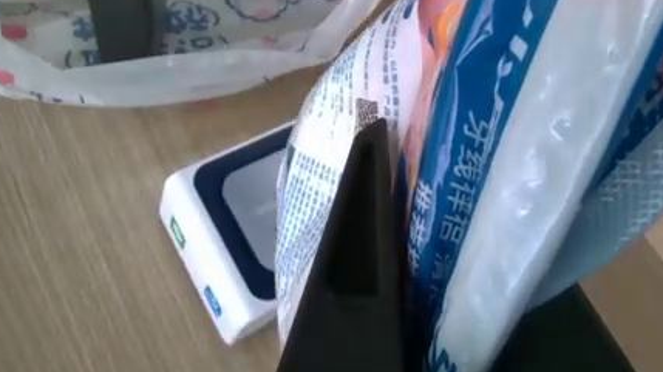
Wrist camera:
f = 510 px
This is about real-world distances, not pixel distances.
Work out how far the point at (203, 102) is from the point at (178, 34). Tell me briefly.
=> Around 5.9 centimeters, point to point.
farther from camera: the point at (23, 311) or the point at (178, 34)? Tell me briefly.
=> The point at (178, 34) lies farther out.
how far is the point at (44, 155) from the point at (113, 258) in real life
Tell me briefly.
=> Best guess: 8.0 centimeters.
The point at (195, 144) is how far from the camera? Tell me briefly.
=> Roughly 36.0 centimeters.
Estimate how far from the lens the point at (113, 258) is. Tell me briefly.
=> About 31.4 centimeters.
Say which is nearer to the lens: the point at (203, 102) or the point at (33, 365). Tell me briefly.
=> The point at (33, 365) is nearer.
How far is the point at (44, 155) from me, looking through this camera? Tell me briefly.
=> I'd say 32.6 centimeters.
